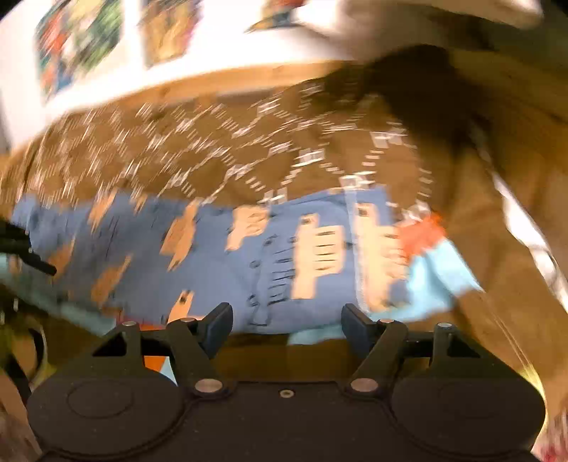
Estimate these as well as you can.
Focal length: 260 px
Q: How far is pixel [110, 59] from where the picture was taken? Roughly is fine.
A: 49 centimeters.
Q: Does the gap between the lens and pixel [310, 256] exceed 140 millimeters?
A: Yep.
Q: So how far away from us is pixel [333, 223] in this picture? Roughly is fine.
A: 24 centimeters.
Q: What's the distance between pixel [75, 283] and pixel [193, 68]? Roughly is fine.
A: 55 centimeters.
